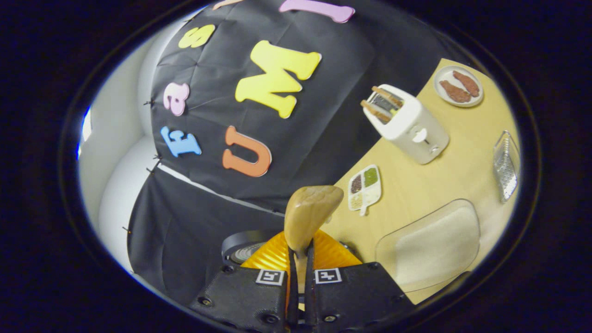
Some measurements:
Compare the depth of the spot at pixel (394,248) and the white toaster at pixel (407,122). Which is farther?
the spot at pixel (394,248)
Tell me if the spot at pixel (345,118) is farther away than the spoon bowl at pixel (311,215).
yep
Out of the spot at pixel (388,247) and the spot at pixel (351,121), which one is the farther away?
the spot at pixel (351,121)
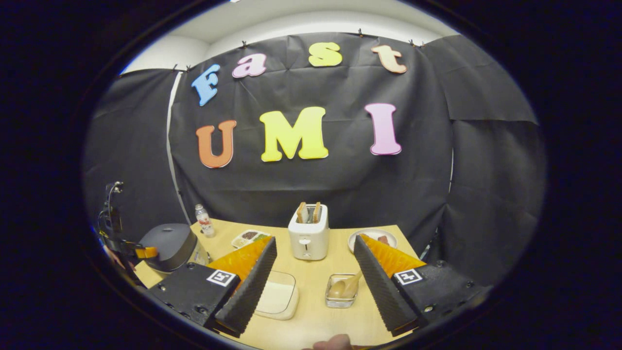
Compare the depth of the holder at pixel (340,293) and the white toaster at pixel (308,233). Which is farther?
the white toaster
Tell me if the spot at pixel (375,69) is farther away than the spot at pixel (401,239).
yep
